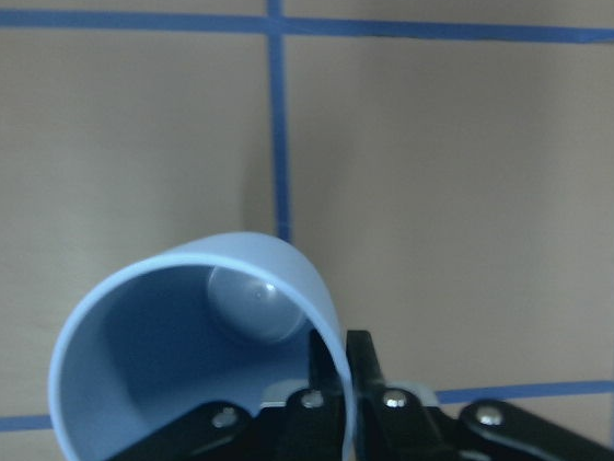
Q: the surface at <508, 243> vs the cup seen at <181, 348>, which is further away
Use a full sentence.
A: Between the surface at <508, 243> and the cup seen at <181, 348>, the greater distance from the camera belongs to the surface at <508, 243>.
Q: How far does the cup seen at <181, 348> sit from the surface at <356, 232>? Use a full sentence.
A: distance from the surface at <356, 232> to the cup seen at <181, 348> is roughly 156 mm
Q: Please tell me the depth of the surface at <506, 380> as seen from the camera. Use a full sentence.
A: From the viewpoint of this photo, the surface at <506, 380> is 360 mm away.
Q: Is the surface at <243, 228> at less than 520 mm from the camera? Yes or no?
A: yes
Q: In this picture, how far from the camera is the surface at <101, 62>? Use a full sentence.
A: The z-distance from the camera to the surface at <101, 62> is 298 mm.
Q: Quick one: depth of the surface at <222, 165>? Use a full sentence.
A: The camera is separated from the surface at <222, 165> by 316 mm.
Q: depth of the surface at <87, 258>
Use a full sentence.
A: Looking through the camera, the surface at <87, 258> is about 315 mm away.
